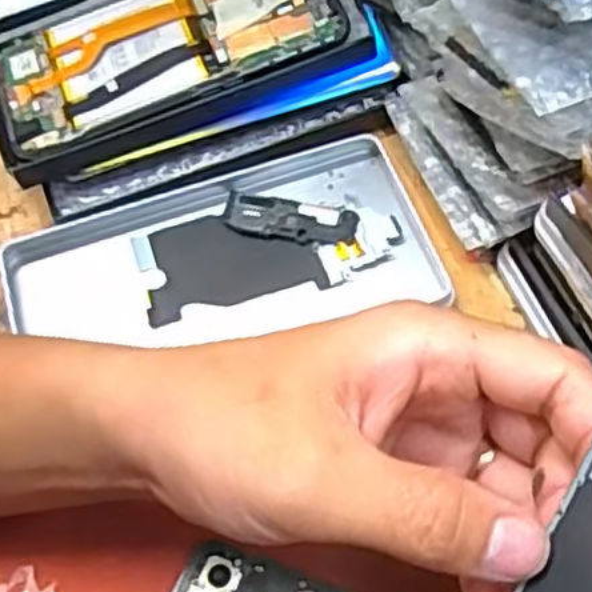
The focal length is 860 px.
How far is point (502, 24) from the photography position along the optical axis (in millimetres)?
302

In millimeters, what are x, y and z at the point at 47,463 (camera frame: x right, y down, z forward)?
(-74, 50, 274)

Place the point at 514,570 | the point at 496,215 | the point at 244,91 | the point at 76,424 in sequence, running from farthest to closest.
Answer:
1. the point at 244,91
2. the point at 496,215
3. the point at 76,424
4. the point at 514,570

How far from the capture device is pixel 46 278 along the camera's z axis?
1.335 feet

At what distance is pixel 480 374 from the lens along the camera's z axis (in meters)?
0.229

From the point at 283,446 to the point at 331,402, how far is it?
0.017m

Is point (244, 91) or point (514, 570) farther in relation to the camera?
point (244, 91)

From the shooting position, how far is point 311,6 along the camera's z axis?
1.300 ft

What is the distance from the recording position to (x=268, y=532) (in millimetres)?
219

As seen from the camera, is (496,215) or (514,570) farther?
(496,215)

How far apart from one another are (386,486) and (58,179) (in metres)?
0.252

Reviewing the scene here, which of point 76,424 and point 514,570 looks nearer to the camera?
point 514,570

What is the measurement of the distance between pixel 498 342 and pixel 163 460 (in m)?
0.094

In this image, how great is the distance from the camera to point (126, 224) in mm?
408

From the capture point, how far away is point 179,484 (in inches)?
9.04

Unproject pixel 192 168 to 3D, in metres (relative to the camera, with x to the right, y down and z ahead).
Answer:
(-0.047, -0.060, 0.409)

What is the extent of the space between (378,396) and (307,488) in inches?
1.30

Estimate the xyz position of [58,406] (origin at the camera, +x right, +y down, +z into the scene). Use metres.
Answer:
(-0.068, 0.032, 0.261)

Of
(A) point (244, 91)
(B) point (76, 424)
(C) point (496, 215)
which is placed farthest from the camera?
(A) point (244, 91)

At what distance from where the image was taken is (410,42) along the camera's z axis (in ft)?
1.379

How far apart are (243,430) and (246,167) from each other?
20.9cm

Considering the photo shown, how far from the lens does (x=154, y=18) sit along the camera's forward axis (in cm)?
40.7

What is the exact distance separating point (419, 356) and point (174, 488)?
0.238 feet
